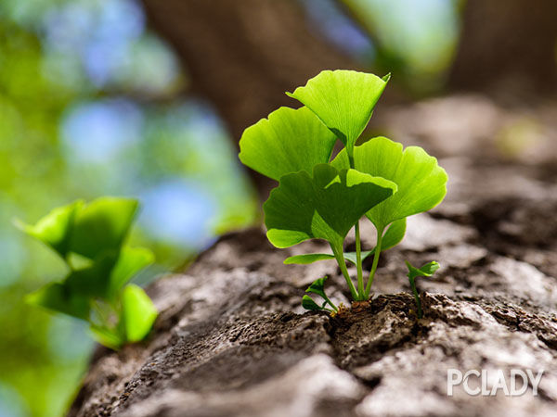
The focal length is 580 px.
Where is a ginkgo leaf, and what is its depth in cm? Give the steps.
Location: (321, 205)
Edge pixels: (265, 222), (394, 183)
Size in pixels = √((394 − 265)² + (222 − 183)²) = 135 px
Real size ≈ 4.5 cm
Distance from the camera = focal length × real size ÷ size in pixels = 580 × 4.5 ÷ 135 = 19.3 cm
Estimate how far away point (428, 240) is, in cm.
30.3
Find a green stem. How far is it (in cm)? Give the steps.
Location: (357, 247)
Edge pixels: (350, 149), (359, 299)
Size in pixels = √((359 − 350)² + (299 − 149)²) = 150 px
Real size ≈ 5.6 cm
Distance from the camera = focal length × real size ÷ size in pixels = 580 × 5.6 ÷ 150 = 21.7 cm
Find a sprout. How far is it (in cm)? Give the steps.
Location: (338, 178)
Edge pixels: (301, 87), (368, 298)
Size in pixels = √((368 − 301)² + (298 − 87)²) = 221 px
Real size ≈ 7.6 cm
Distance from the camera = focal length × real size ÷ size in pixels = 580 × 7.6 ÷ 221 = 19.9 cm
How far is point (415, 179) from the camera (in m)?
0.199
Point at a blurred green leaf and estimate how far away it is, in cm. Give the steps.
Location: (54, 227)
Edge pixels: (34, 237), (83, 205)
Size in pixels = √((83 − 34)² + (237 − 205)²) = 59 px
Real size ≈ 2.6 cm
Distance from the camera = focal length × real size ÷ size in pixels = 580 × 2.6 ÷ 59 = 25.6 cm
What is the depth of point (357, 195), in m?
0.191
